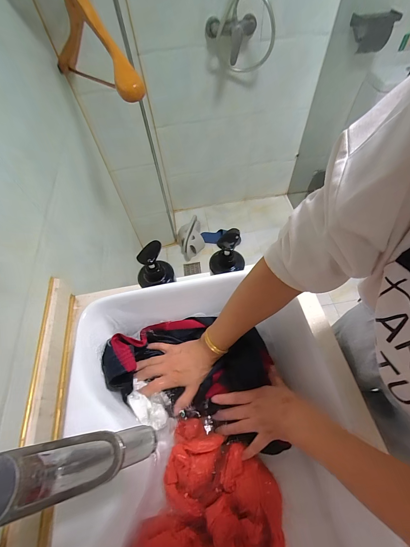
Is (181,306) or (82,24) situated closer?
(181,306)

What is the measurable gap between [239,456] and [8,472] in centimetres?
29.4

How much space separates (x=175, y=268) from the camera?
1603 mm

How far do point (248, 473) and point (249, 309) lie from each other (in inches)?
9.44

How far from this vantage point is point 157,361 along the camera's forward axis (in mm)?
440

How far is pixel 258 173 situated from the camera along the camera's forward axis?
1725 mm

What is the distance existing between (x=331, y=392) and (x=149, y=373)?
31.5cm

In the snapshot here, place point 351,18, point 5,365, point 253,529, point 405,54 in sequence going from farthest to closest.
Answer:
1. point 405,54
2. point 351,18
3. point 5,365
4. point 253,529

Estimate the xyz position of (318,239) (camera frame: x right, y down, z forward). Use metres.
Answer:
(0.107, -0.031, 0.228)

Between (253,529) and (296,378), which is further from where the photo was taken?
(296,378)

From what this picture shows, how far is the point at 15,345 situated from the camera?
42.5 centimetres

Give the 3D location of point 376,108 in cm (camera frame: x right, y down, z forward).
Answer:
(14.0, -13.4, 20.0)

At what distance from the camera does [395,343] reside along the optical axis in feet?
0.786

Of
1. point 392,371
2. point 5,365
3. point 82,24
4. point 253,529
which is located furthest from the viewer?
point 82,24

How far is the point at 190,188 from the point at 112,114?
77.1cm

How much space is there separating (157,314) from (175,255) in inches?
46.56

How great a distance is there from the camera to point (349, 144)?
8.30 inches

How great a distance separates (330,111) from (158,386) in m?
1.710

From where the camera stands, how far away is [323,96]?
4.478ft

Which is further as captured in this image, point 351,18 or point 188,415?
point 351,18

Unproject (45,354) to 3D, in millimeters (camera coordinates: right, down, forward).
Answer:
(-298, 153, 469)

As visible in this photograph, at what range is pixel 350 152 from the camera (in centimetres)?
20.9

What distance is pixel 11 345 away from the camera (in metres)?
0.419
